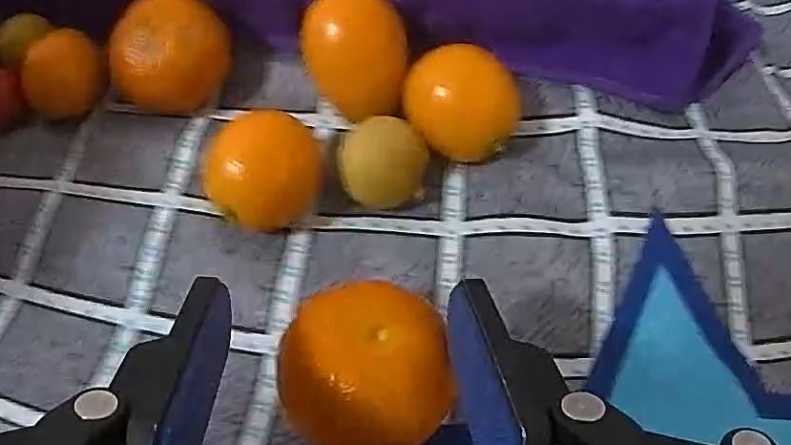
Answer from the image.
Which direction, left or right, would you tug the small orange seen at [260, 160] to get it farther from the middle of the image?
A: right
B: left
B
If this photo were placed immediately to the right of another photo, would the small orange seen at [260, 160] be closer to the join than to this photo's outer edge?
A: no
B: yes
B
